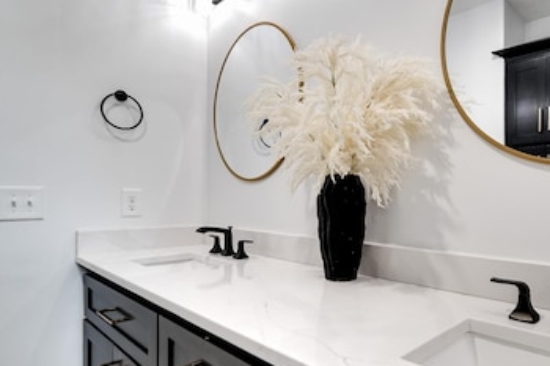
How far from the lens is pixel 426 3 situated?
1.05 meters

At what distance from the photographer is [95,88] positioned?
176 centimetres

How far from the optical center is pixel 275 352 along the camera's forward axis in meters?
0.59

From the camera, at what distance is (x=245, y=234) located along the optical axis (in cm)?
170

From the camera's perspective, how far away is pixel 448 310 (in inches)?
29.8

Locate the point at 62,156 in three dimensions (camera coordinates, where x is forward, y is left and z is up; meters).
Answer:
(1.68, 0.79, 0.09)

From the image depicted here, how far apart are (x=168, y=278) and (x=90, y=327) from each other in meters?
0.63

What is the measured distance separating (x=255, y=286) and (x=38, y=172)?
105cm

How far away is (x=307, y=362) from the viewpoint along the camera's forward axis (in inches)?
21.3

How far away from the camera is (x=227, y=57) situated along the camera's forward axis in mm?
1916

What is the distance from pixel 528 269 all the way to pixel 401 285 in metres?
0.35

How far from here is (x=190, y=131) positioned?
79.2 inches

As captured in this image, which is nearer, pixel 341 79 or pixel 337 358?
pixel 337 358

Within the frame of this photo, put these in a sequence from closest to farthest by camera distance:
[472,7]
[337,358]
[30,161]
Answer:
[337,358], [472,7], [30,161]

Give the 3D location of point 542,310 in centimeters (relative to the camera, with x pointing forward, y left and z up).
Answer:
(71, -60, -28)

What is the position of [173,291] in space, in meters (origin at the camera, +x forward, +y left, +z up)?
(1.00, 0.24, -0.28)

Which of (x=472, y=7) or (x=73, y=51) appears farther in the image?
(x=73, y=51)

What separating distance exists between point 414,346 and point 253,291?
0.49 metres

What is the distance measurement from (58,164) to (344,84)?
3.95 ft

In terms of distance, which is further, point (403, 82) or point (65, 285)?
point (65, 285)

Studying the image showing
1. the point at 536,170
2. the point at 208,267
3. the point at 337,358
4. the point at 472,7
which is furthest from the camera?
the point at 208,267

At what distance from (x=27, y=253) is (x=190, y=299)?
3.20 ft

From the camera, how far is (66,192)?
1677mm
